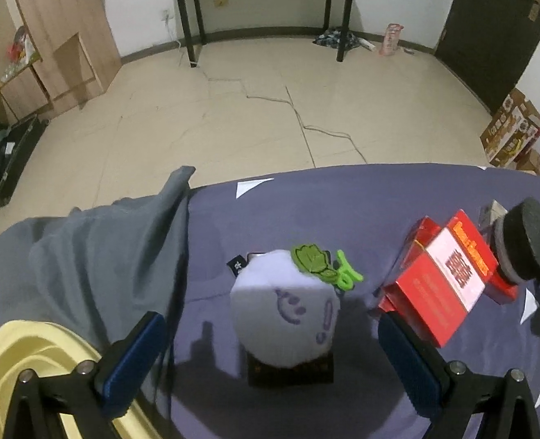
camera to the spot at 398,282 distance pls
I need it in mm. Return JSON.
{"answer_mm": 116}
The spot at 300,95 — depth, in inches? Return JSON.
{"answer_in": 35.7}
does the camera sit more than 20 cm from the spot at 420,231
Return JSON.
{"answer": false}
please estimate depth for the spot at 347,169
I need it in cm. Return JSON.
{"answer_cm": 19.6}
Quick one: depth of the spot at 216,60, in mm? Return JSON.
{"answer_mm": 1062}
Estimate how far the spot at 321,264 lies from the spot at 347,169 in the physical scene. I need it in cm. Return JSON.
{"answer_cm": 10.4}
